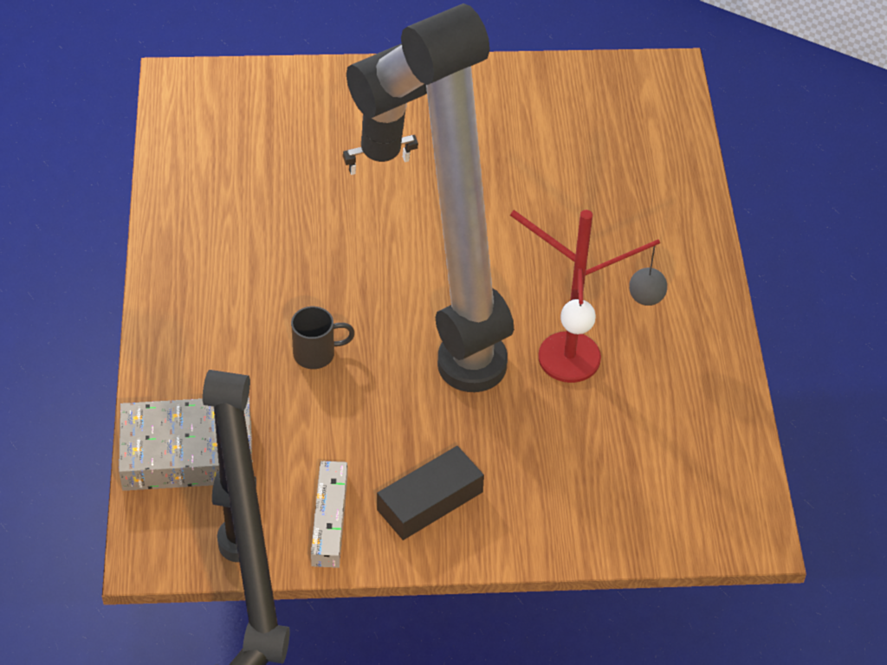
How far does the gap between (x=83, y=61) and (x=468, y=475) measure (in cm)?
225.1

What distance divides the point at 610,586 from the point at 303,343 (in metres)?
0.675

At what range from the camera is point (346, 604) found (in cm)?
391.5

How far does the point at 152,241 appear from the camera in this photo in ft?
11.538

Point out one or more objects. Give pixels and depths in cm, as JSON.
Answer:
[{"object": "box", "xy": [329, 514], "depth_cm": 309.6}]

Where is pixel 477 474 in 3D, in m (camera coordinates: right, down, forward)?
(0.056, 0.235, 3.135)

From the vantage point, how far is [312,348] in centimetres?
328.9

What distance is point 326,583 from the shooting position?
3.058 m

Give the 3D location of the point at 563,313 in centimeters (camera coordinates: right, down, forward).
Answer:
(19.5, -3.0, 309.5)

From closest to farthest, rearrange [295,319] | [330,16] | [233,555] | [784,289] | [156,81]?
[233,555], [295,319], [156,81], [784,289], [330,16]

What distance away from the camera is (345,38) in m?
5.010

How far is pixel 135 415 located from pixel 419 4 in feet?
7.254

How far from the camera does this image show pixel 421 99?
377.3 cm

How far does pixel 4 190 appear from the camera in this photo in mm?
4635

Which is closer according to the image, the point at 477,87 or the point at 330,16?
the point at 477,87

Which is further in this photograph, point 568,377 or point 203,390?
point 568,377

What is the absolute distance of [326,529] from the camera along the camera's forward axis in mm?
3078

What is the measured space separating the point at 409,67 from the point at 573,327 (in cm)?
50.2
